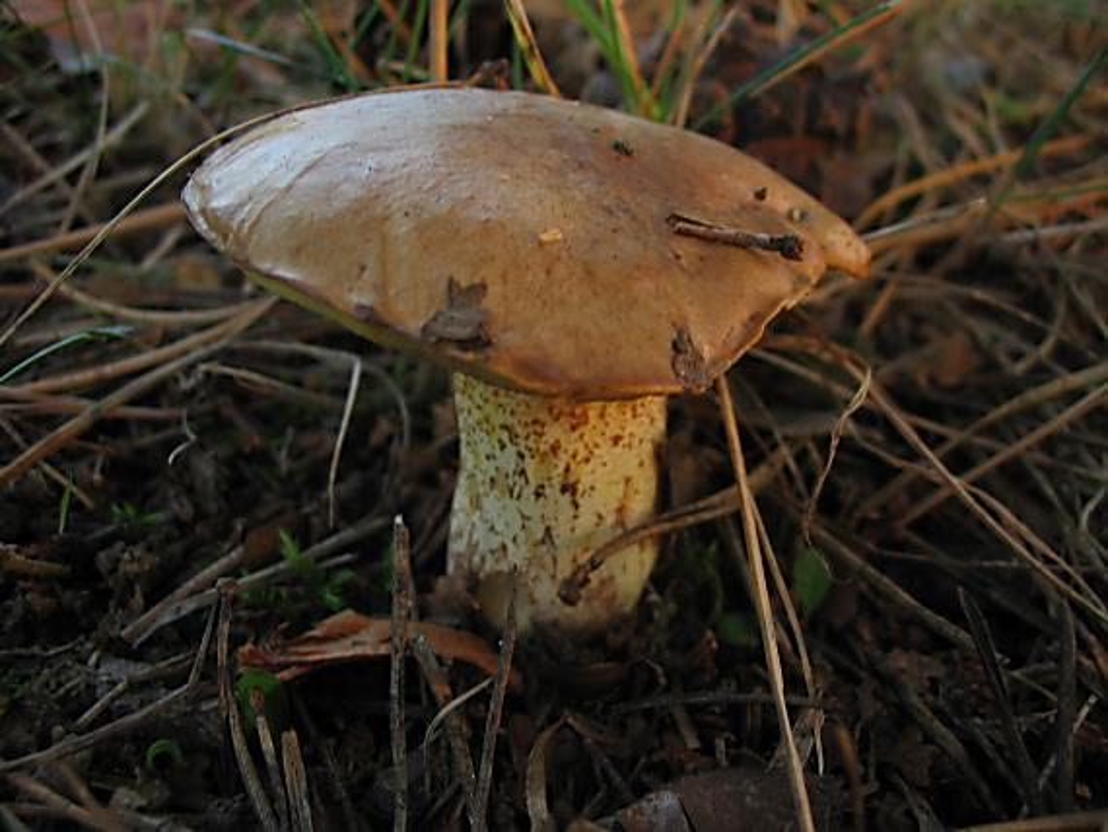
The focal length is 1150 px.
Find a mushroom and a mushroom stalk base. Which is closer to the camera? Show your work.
Mushroom: pixel (527, 298), depth ≈ 12.0 cm
Mushroom stalk base: pixel (553, 502), depth ≈ 15.1 cm
Comparison: 12.0 < 15.1
Answer: mushroom
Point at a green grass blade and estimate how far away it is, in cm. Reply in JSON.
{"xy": [1050, 125], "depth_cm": 16.9}
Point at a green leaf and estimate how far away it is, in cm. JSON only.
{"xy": [811, 578], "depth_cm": 15.8}
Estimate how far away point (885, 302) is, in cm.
20.5
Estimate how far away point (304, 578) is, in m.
0.158
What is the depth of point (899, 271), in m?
0.212
